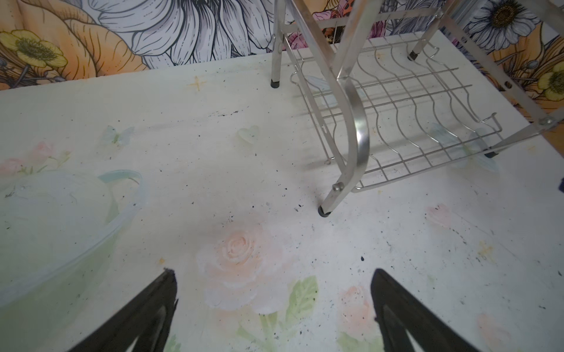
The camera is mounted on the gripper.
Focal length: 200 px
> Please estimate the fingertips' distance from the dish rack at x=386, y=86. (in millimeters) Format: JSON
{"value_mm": 420}
